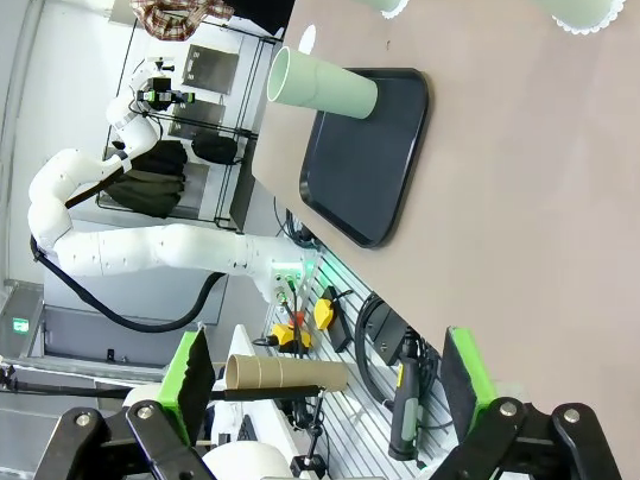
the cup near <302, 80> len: 17 cm
